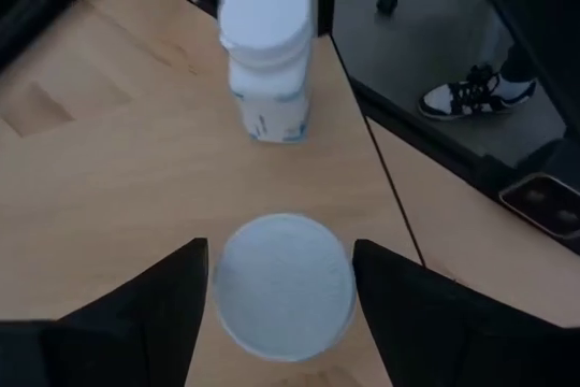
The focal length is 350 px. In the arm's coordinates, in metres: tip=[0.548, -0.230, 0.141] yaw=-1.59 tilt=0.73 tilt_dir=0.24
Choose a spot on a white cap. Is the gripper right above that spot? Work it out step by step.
White cap: pixel (285, 282)
Going straight down, the gripper lands at: (287, 257)
Offset right in the picture ≈ 0.001 m
Offset up in the picture ≈ -0.009 m
Picture right, in the arm's axes = (cos(yaw), sin(yaw)) = (cos(-1.59), sin(-1.59)) = (-0.019, -1.000)
Picture up, in the arm's axes = (-sin(yaw), cos(yaw)) = (1.000, -0.019)
Move = offset right × picture right + offset up × picture up = 0.001 × (-0.019, -1.000) + (-0.009) × (1.000, -0.019) = (-0.009, -0.001) m
Goal = tip + move = (0.548, -0.230) + (-0.009, -0.001) = (0.539, -0.231) m
Distance to move = √((-0.009)² + (-0.001)²) = 0.009 m
Lined up (within 0.02 m)? 0.009 < 0.02, so yes
